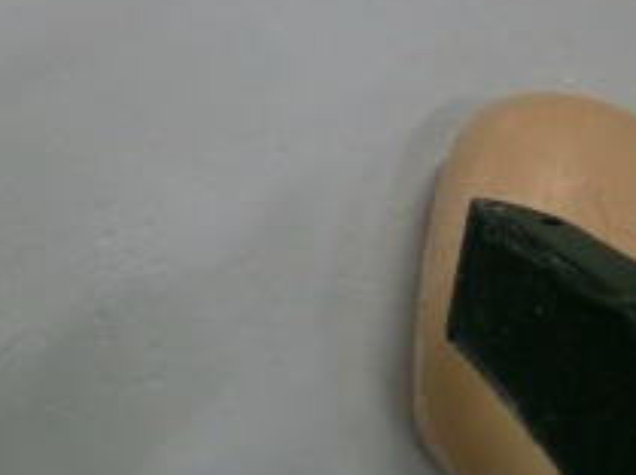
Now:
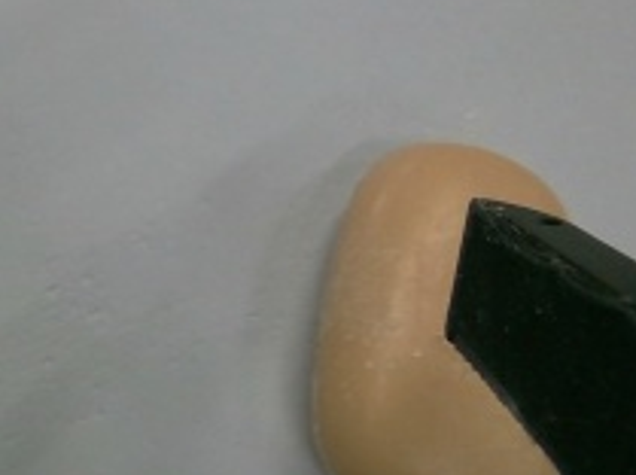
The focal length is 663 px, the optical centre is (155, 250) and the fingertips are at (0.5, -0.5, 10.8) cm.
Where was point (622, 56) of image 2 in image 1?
out of view
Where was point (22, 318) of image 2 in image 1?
[71, 265]
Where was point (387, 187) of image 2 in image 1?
[490, 141]
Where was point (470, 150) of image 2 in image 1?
[580, 106]
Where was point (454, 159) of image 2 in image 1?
[566, 113]
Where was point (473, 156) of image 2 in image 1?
[585, 111]
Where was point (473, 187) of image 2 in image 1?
[588, 142]
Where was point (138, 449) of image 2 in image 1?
[205, 421]
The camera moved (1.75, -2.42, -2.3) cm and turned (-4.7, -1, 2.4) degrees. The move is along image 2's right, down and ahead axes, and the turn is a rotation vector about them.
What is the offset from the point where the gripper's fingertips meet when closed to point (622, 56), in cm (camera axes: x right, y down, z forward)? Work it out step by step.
Same point in image 1: out of view, so can't triangulate
Depth by eye ≈ 20.0 cm
Right of the camera = (x - centre x) * depth / focal length = (622 - 155) * 20.0 / 663 = 14.1 cm
Down from the camera = (y - centre y) * depth / focal length = (56 - 250) * 20.0 / 663 = -5.9 cm
Offset = (right, down, depth) - fingertips = (14.1, -5.9, 20.0) - (0.5, -0.5, 10.8) = (13.6, -5.4, 9.2) cm
Between the fingers? no
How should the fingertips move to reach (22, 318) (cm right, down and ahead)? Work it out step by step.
Same point in image 1: (71, 265)
Lens distortion: small
Without the rotation = (71, 265) rotated by (4.7, 1, -2.4) degrees = (82, 214)
Parallax in y = 214 - 318 = -104 px
Pixels from centre = 214 - 250 = -36 px
Depth = (focal length * move down - pixels from centre * move ahead) / parallax = (663 * (-2.42) - (-36) * (-2.3)) / (-104) = (-1604.46 - 82.8) / (-104) = -1687.26 / (-104) = 16.2 cm
Right of the camera = (x - centre x) * depth / focal length = (22 - 155) * 16.2 / 663 = -3.2 cm
Down from the camera = (y - centre y) * depth / focal length = (318 - 250) * 16.2 / 663 = 1.7 cm
Offset = (right, down, depth) - fingertips = (-3.2, 1.7, 16.2) - (0.5, -0.5, 10.8) = (-3.7, 2.2, 5.4) cm
Between the fingers? no
